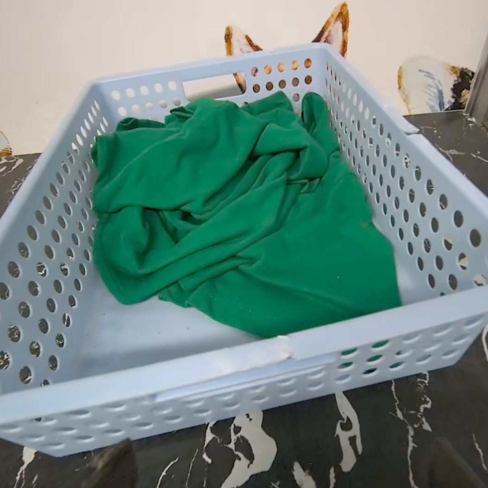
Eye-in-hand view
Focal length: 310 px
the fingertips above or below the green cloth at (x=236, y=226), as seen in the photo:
below
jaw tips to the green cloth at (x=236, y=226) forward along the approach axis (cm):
17.8
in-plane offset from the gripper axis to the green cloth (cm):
left by 4.0, up by 1.2
